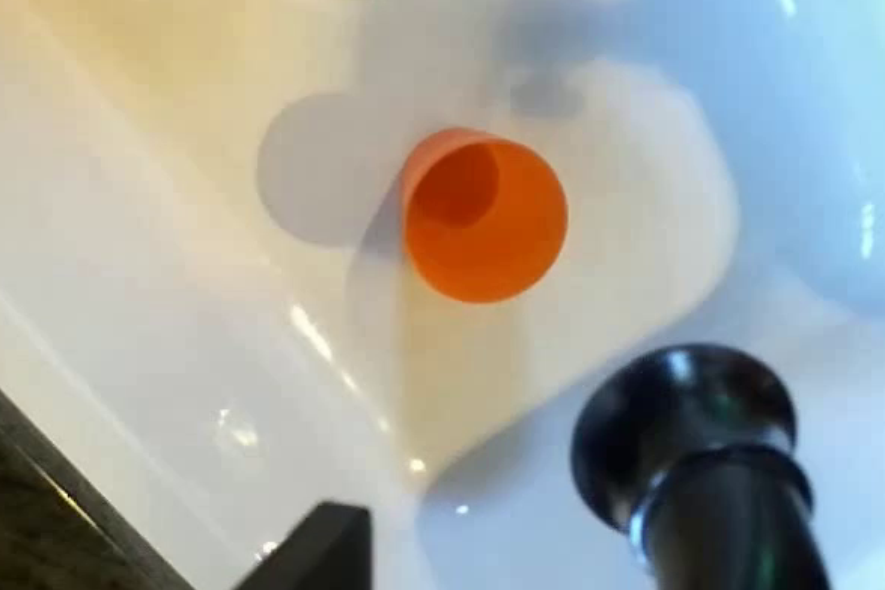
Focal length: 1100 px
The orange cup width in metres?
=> 0.075 m.
